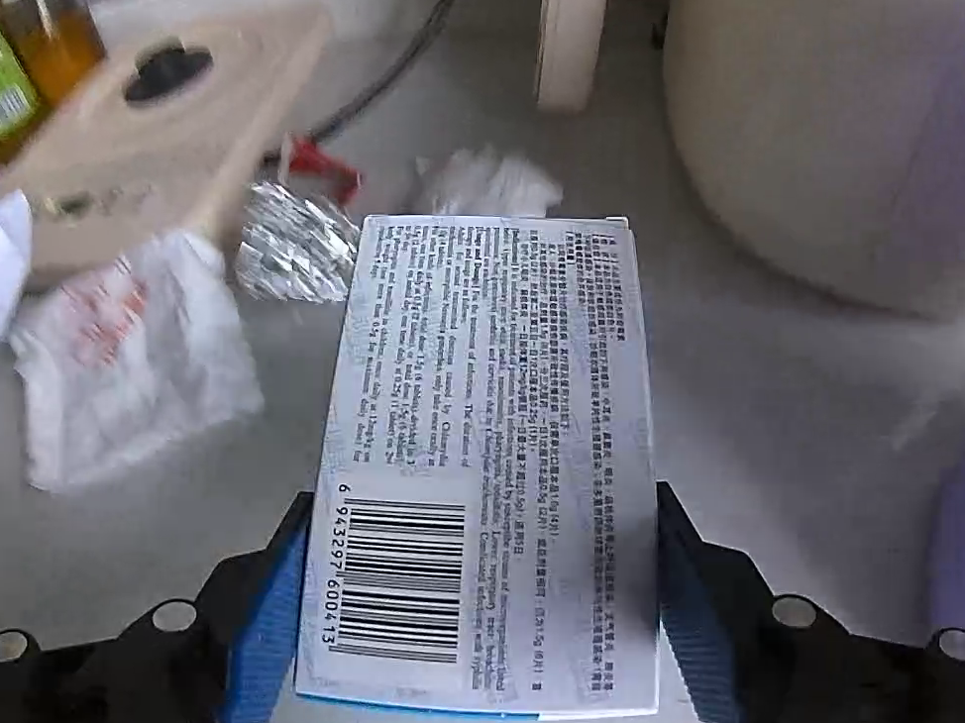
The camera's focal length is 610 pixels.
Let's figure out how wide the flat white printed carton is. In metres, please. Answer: 0.063 m
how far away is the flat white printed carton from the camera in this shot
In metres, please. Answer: 0.113 m
